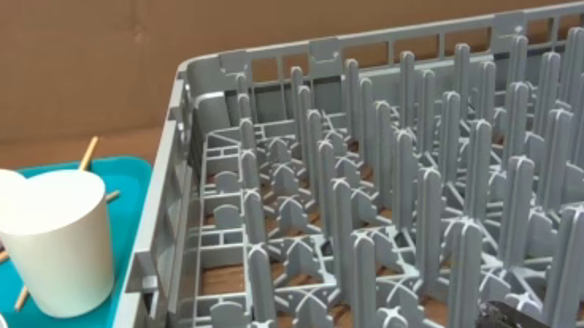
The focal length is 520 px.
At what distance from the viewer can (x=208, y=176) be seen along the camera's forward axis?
0.508m

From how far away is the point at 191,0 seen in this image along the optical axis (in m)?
0.565

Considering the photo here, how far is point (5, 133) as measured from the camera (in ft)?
2.072

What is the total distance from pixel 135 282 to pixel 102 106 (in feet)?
1.428

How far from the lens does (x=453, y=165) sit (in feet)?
1.424

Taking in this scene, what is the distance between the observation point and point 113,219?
0.456 m

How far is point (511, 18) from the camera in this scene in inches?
21.66

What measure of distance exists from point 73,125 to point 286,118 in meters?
0.280

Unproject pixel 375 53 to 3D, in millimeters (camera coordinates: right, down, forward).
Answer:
(86, -118, 556)

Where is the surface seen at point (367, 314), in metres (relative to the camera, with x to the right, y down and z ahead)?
(0.038, 0.079, 0.283)

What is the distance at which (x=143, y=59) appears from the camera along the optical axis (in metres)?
0.594

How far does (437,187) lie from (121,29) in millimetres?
421

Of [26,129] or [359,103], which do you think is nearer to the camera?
[359,103]

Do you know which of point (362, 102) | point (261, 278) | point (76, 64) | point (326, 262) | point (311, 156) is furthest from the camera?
point (76, 64)

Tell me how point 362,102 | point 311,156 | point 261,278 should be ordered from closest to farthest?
1. point 261,278
2. point 311,156
3. point 362,102

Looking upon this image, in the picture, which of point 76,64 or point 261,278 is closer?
point 261,278

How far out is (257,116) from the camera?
568mm

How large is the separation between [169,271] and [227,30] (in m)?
0.369

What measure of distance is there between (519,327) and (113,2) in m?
0.568

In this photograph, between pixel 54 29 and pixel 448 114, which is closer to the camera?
pixel 448 114

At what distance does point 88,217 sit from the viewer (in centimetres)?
31.7

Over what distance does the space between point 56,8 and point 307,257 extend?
421 mm

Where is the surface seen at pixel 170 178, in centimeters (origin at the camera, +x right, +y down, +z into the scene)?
(-8.1, 0.9, 33.6)
